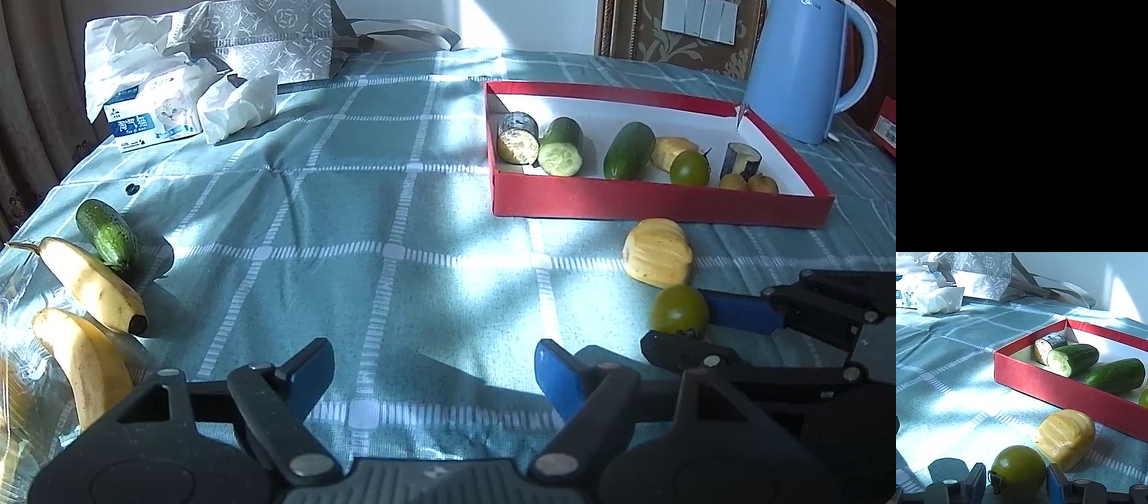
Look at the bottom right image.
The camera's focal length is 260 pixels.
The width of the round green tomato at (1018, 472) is 2.9 cm.
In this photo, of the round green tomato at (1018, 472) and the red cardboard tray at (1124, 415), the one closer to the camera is the round green tomato.
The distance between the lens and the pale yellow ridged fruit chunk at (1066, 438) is 18.2 cm.
